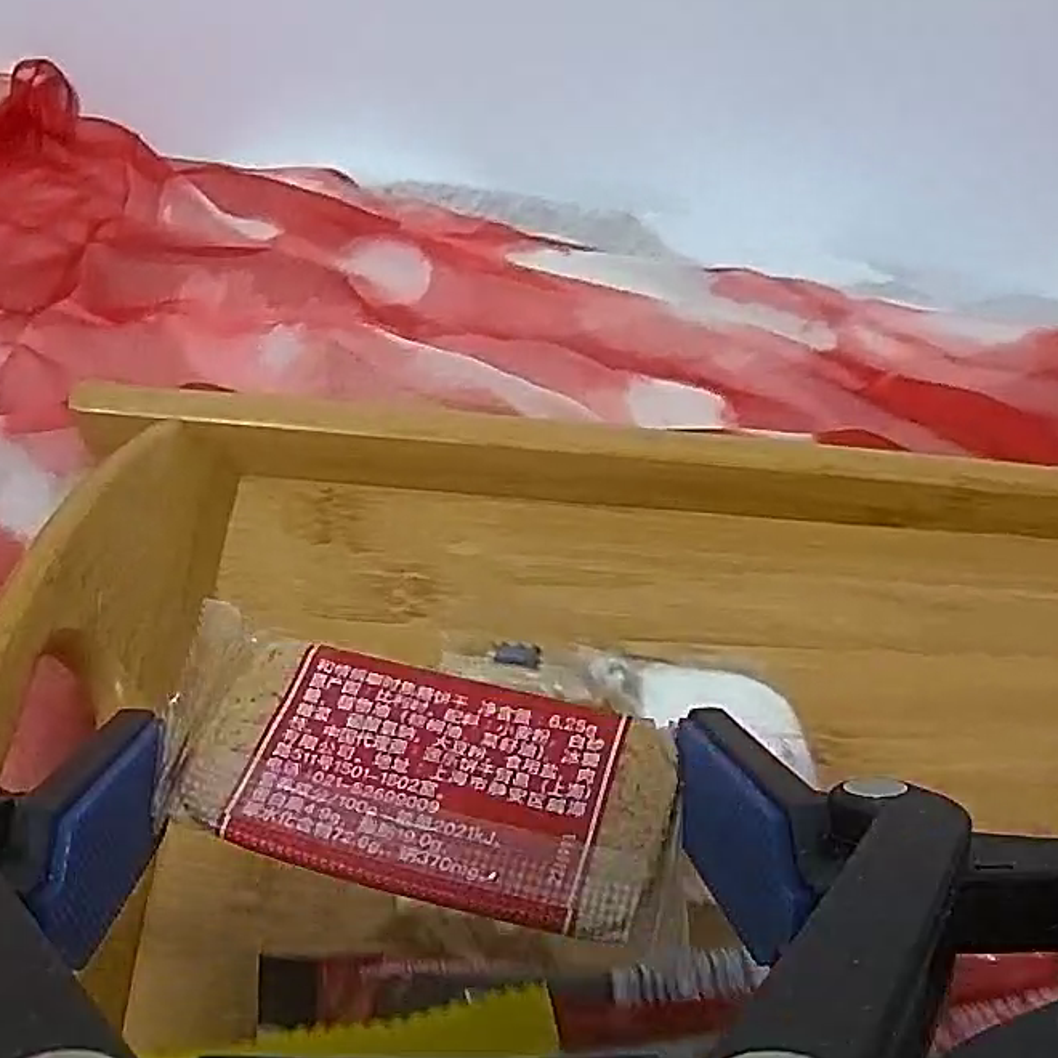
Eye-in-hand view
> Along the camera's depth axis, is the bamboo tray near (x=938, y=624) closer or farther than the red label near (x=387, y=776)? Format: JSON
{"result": "farther"}
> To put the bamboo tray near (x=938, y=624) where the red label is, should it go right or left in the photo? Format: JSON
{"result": "left"}
